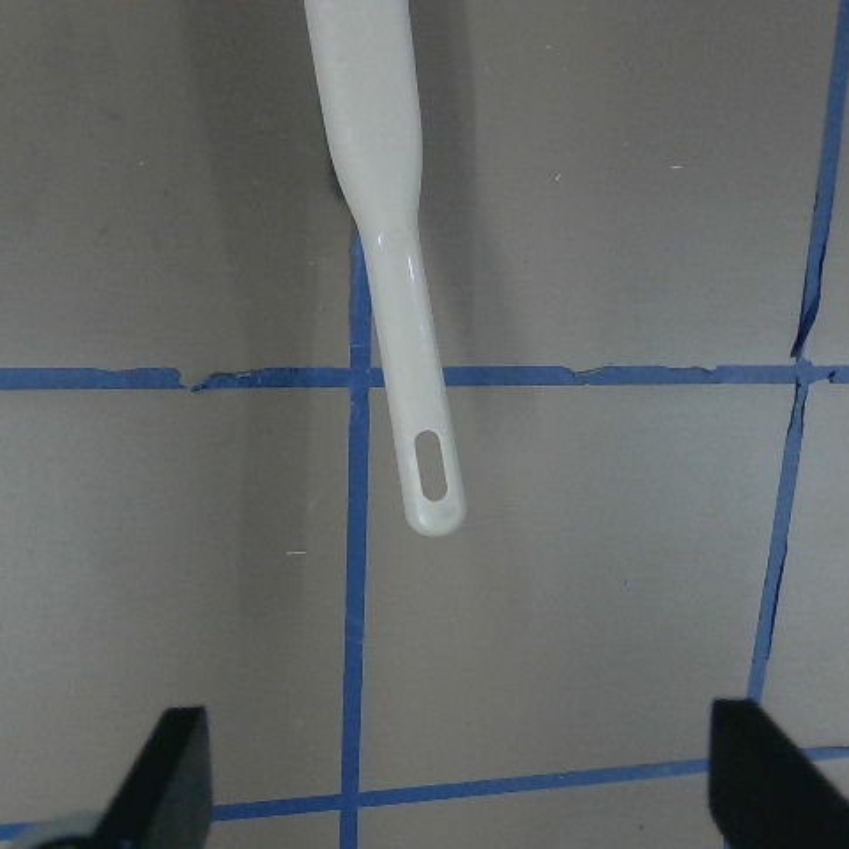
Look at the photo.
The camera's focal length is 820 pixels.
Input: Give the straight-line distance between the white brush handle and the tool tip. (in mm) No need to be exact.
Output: approx. 252 mm
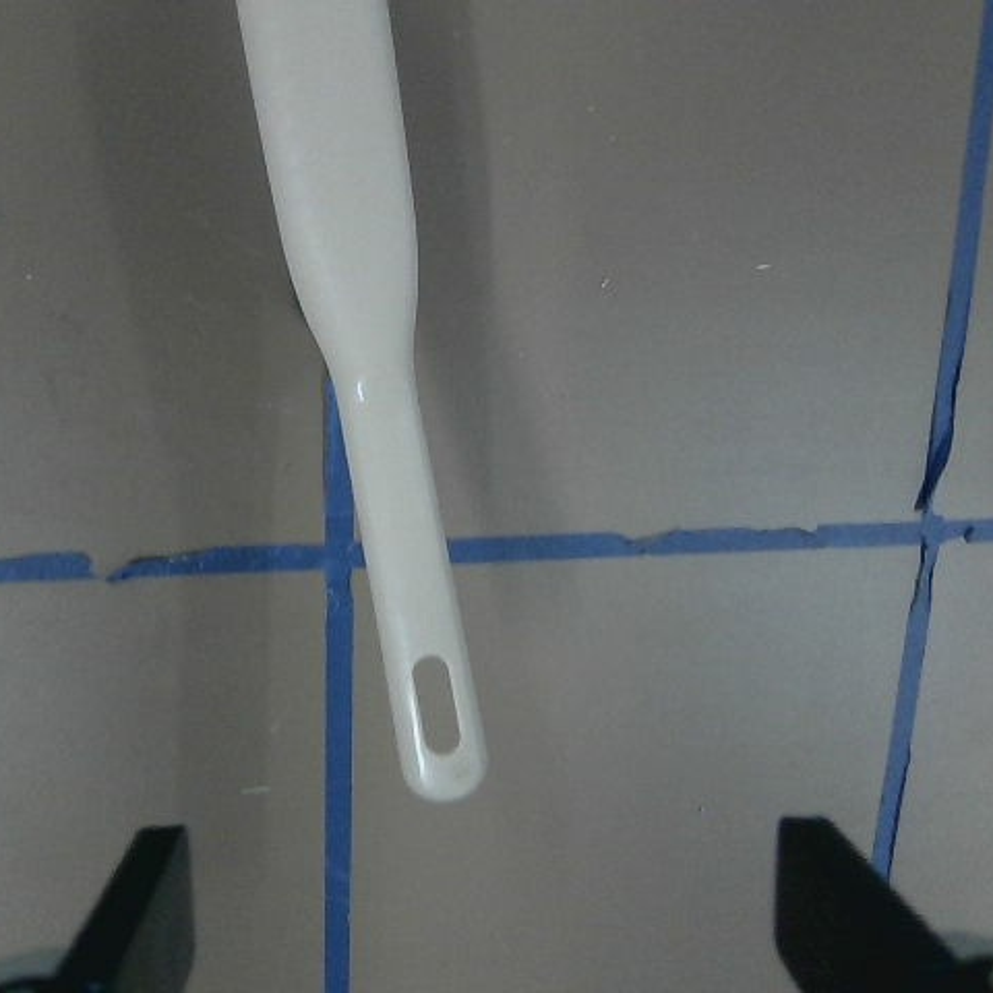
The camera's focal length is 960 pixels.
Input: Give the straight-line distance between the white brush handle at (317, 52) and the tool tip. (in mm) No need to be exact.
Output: approx. 198 mm
